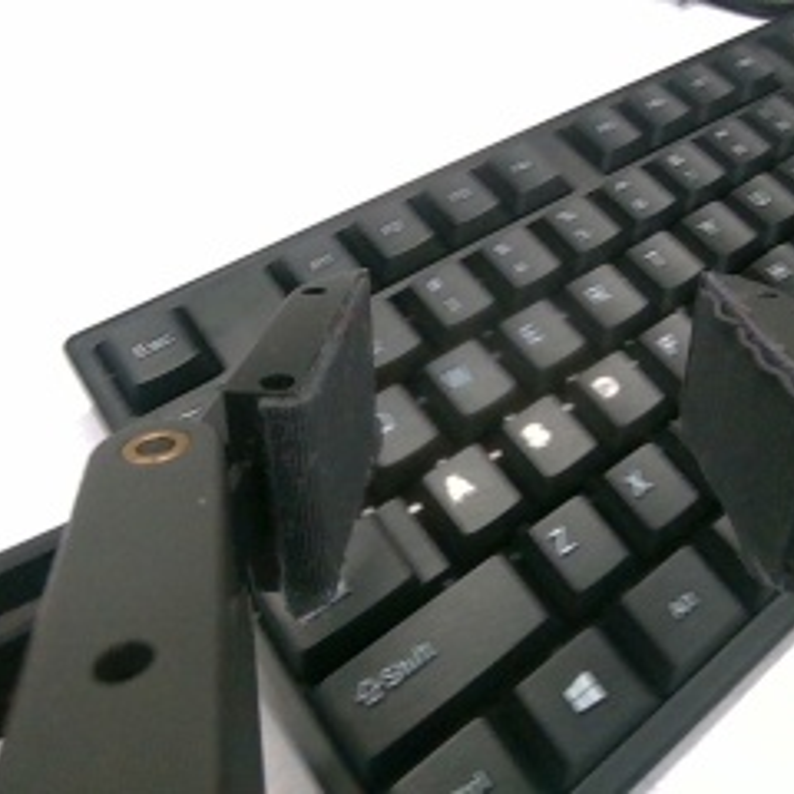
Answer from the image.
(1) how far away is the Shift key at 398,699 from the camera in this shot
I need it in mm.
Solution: Roughly 112 mm
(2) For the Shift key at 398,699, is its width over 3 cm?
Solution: No
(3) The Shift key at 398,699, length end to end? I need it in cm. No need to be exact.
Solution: Roughly 4 cm
